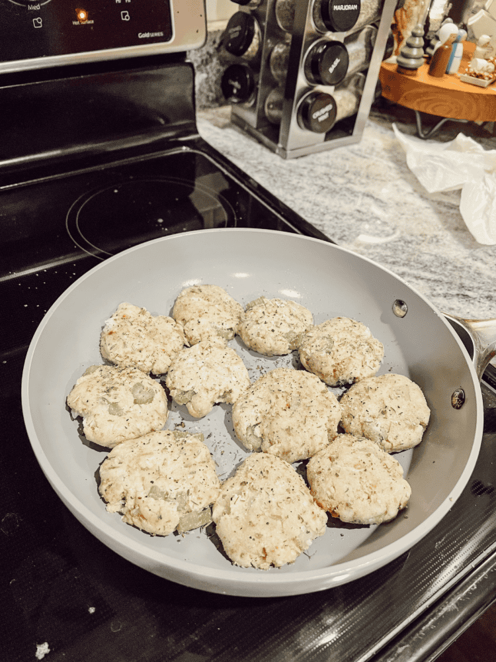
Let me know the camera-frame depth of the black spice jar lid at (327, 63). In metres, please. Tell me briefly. It's 0.579 meters away.
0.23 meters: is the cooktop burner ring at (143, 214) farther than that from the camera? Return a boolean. True
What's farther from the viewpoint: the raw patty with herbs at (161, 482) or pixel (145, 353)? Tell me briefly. Pixel (145, 353) is further away.
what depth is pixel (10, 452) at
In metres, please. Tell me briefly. Approximately 0.394 meters.
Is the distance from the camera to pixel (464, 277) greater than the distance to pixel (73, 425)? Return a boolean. True
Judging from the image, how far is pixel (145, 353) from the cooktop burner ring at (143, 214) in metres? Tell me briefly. roughly 0.171 meters
